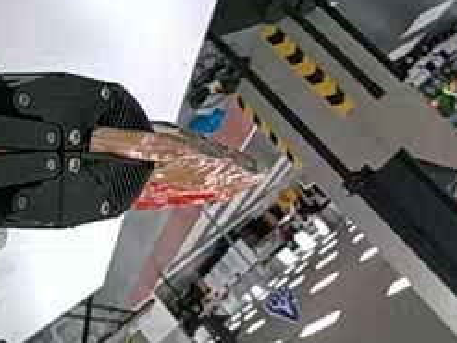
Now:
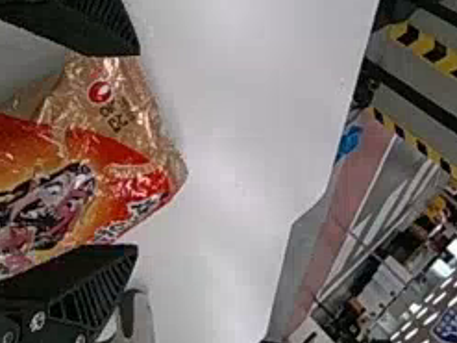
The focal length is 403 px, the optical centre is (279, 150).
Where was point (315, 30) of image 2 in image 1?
[161, 24]
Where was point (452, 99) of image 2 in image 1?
[300, 99]
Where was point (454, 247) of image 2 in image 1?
[300, 238]
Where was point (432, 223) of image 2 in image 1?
[282, 212]
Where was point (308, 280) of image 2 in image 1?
[156, 252]
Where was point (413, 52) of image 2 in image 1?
[277, 53]
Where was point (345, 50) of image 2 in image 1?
[184, 41]
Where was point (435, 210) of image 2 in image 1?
[287, 201]
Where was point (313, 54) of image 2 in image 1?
[159, 39]
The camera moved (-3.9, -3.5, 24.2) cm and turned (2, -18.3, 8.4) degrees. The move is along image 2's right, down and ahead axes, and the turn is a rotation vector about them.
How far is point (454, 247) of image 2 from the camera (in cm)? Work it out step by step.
In image 1: (300, 238)
Lens distortion: small
Without the rotation = (300, 238) rotated by (-2, 18.3, -8.4) degrees = (452, 246)
Shift in x = 452 - 454 = -2 px, too small to triangulate
Depth: about 1068.6 cm
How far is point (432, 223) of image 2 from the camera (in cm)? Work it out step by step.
In image 1: (282, 212)
Lens distortion: small
Without the rotation = (282, 212) rotated by (-2, 18.3, -8.4) degrees = (427, 220)
Shift in x = 427 - 432 = -5 px, too small to triangulate
Depth: about 1097.4 cm
